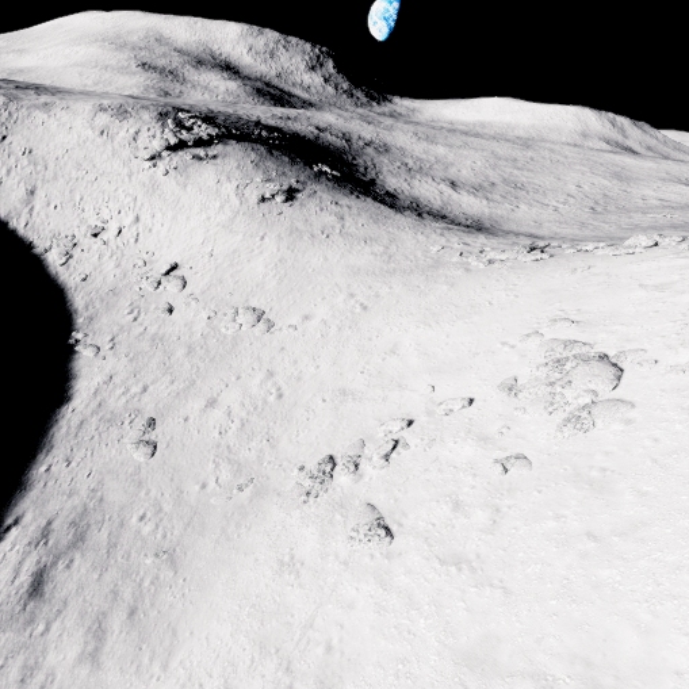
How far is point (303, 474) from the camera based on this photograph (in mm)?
15701

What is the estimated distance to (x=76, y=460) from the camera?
66.6 ft

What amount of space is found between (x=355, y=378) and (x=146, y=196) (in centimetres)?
3238

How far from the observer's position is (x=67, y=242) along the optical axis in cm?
3742

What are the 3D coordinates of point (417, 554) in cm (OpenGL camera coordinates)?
(176, -498, -1070)

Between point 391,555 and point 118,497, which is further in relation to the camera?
point 118,497

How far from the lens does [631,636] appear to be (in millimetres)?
6852

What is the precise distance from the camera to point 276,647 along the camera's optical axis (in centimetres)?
1026

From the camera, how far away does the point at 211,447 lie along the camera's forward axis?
64.0ft

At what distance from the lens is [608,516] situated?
881 centimetres

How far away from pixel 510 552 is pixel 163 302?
3003cm

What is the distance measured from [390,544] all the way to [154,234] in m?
35.9

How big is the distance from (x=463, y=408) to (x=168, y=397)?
1631 centimetres

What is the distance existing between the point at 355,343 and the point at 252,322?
8.63 m

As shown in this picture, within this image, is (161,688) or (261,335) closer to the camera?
(161,688)

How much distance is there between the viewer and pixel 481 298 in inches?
882

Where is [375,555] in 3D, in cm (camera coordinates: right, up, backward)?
(80, -530, -1134)

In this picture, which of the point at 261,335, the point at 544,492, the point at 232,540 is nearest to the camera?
the point at 544,492

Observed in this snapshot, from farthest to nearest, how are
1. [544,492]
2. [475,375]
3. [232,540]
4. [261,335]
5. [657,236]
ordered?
1. [261,335]
2. [657,236]
3. [475,375]
4. [232,540]
5. [544,492]

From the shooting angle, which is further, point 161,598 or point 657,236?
point 657,236

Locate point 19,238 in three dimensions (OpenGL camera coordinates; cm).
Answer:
(-2805, 926, -3759)

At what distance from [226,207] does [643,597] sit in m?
40.9

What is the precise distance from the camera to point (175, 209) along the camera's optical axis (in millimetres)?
40432
